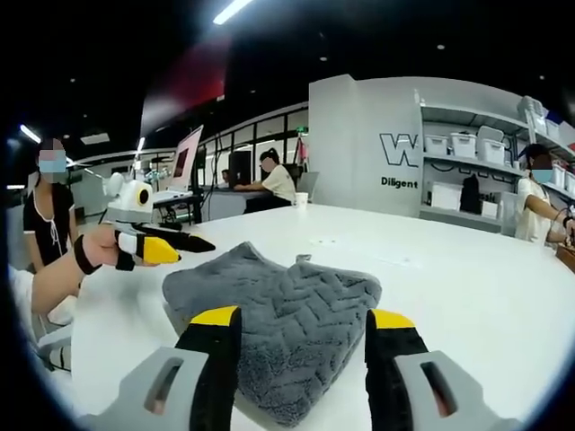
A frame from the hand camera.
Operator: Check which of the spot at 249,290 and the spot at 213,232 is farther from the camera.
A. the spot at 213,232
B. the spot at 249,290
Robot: A
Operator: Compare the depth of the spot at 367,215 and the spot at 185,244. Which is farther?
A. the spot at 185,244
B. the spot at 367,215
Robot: B
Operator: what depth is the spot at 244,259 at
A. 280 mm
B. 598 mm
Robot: A
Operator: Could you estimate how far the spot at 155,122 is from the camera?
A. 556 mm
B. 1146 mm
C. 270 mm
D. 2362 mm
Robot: A
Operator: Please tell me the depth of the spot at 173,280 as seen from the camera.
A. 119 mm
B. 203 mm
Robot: B
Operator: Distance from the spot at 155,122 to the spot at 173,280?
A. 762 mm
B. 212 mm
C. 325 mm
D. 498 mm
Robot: A
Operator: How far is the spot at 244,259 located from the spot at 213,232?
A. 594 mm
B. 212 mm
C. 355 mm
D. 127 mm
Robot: C
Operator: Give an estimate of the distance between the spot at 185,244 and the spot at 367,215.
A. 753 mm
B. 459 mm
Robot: A
